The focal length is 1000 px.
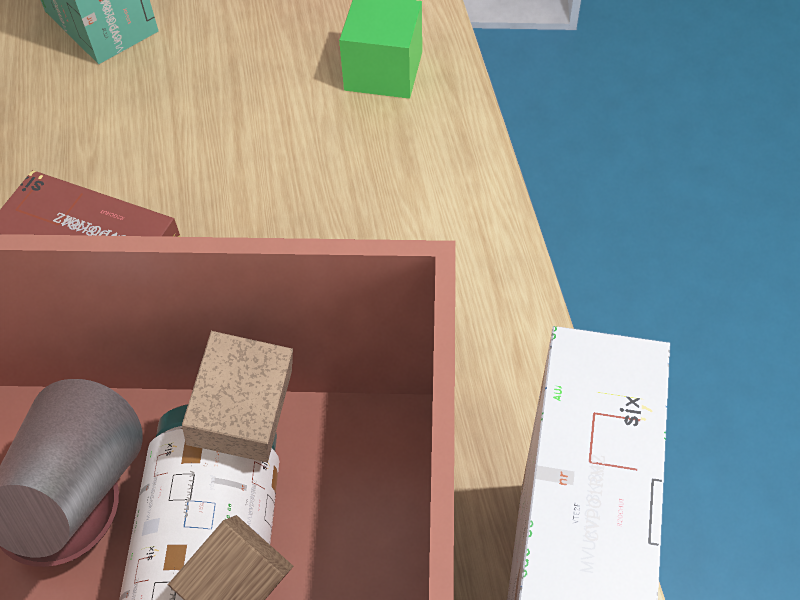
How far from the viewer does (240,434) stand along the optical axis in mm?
574

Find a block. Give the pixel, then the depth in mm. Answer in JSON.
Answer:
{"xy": [231, 566], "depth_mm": 519}

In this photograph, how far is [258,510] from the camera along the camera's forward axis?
60.3cm

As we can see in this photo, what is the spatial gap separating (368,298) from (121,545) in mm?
234

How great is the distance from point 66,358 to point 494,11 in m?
1.49

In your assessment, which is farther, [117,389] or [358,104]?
[358,104]

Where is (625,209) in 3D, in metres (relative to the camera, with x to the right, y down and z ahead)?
(0.387, -0.155, 1.723)

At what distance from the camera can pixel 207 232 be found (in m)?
0.80

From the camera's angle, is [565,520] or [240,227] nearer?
[565,520]

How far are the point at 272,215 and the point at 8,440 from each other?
0.861 ft

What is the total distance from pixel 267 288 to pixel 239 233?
20.5 centimetres

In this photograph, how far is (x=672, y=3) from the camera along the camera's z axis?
6.594ft

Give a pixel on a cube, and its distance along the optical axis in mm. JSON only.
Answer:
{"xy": [381, 47], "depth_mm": 836}

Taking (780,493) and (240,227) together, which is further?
(780,493)

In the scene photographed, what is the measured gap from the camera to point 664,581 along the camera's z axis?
136.5 centimetres

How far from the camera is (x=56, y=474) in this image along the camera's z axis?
0.57 m

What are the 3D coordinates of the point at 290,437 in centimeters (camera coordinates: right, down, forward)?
(-7.6, 9.6, 69.8)

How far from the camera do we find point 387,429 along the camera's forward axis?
69.9cm

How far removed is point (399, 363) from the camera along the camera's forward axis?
0.68 m
